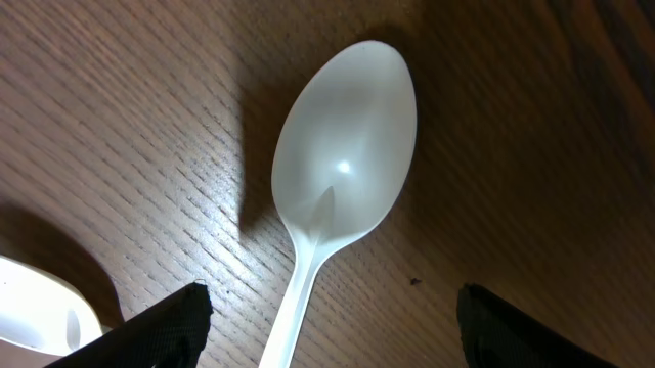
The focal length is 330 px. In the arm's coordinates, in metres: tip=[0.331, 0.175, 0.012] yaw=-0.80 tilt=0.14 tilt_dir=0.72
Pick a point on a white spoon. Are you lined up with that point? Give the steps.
White spoon: at (48, 320)
Where the gripper would land: (327, 267)
Gap right in the picture ≈ -0.099 m
Gap up in the picture ≈ -0.021 m
Picture right, in the arm's axes = (cos(yaw), sin(yaw)) = (cos(-0.80), sin(-0.80)) = (0.697, -0.717)
Picture up, in the arm's axes = (-sin(yaw), cos(yaw)) = (0.717, 0.697)
Move = gap right × picture right + gap up × picture up = -0.099 × (0.697, -0.717) + (-0.021) × (0.717, 0.697) = (-0.084, 0.056) m
Target = tip + move = (0.331, 0.175) + (-0.084, 0.056) = (0.247, 0.231) m
Length of the move = √((-0.084)² + 0.056²) = 0.101 m
Lined up (within 0.02 m)? 0.101 ≥ 0.02, so no
